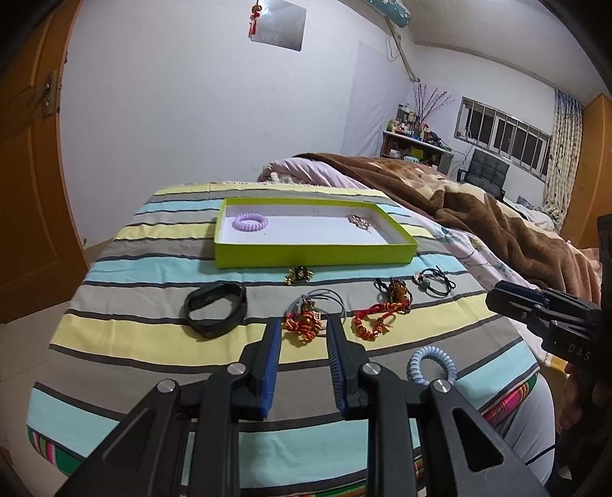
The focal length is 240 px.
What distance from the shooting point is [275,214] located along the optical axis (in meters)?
0.40

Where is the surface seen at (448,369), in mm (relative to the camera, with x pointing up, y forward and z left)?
(-103, 179, -141)

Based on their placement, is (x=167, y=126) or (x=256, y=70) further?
(x=256, y=70)

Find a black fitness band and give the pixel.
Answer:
[216,308]

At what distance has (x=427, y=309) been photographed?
10.02 inches

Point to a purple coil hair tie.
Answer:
[251,222]

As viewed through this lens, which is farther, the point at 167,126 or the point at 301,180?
the point at 167,126

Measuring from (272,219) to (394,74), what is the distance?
2602mm

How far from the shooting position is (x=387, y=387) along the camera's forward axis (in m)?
0.07

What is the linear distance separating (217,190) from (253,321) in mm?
366

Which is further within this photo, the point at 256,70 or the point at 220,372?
the point at 256,70

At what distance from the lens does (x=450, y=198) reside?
70.6cm

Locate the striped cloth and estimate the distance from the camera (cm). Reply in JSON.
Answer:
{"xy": [161, 337], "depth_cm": 17.9}

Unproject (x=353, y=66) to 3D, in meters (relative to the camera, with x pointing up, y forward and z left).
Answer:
(1.661, 1.438, -0.435)

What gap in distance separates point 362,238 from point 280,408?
0.949ft

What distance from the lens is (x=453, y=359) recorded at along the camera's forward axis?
19.2cm

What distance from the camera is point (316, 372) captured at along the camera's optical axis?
0.582 feet

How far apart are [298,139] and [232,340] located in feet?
5.49

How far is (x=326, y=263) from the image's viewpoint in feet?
0.97

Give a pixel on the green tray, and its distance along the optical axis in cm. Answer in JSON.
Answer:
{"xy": [314, 256], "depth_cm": 28.4}

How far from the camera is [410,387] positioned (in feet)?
0.23
